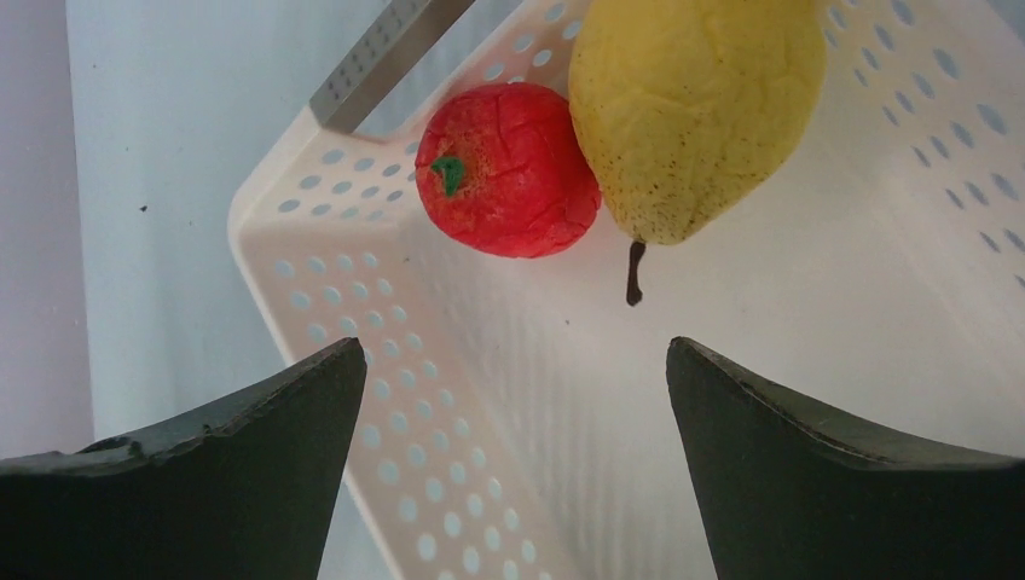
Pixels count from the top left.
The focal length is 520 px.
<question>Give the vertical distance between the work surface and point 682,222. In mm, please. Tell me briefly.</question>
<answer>Its height is 52 millimeters.</answer>
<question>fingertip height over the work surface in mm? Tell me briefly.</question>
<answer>The tips are 76 millimeters up.</answer>
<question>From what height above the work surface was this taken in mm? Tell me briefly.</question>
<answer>The camera is at 208 millimeters.</answer>
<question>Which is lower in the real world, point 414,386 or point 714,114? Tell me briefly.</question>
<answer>It's point 414,386.</answer>
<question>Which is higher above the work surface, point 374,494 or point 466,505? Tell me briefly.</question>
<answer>It's point 374,494.</answer>
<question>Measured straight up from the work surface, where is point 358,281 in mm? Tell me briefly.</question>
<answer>It's 37 millimeters up.</answer>
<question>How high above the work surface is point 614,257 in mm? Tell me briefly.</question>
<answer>It's 0 millimeters up.</answer>
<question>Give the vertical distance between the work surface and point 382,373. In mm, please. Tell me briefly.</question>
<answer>Its height is 46 millimeters.</answer>
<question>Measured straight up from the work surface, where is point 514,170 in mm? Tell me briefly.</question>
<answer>Its height is 61 millimeters.</answer>
